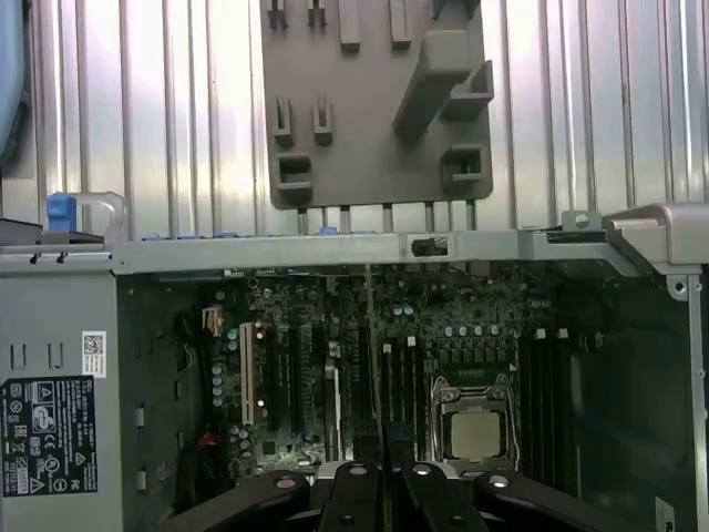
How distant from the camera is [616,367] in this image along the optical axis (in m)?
0.335

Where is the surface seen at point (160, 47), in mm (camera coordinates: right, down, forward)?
(-179, -210, 404)

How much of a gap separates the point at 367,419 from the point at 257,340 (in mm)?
119

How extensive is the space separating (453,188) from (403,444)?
306 millimetres

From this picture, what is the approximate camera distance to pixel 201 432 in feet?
1.189

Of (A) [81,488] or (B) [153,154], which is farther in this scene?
(B) [153,154]

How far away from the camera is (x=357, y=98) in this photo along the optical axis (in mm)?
404

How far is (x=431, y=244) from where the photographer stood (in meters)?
0.242

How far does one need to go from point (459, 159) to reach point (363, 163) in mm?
85

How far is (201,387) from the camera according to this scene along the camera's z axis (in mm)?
378

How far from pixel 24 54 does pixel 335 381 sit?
0.408m

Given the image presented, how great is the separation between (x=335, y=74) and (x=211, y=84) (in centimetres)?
11.6

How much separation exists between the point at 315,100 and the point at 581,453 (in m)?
0.397

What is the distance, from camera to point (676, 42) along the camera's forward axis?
0.423m

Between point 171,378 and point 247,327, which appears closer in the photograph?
point 171,378

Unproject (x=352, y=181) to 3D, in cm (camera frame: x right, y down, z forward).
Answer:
(0.0, -8.4, 40.4)

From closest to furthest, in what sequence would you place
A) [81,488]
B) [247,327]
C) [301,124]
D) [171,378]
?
1. [81,488]
2. [171,378]
3. [247,327]
4. [301,124]

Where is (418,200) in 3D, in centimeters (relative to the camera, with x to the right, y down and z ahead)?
(6.1, -6.7, 40.7)

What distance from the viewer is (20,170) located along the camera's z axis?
15.62 inches

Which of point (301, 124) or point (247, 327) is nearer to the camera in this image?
point (247, 327)

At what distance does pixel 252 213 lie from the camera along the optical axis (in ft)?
1.331

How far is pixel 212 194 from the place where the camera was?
405mm

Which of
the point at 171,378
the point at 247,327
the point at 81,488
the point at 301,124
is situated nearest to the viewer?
the point at 81,488
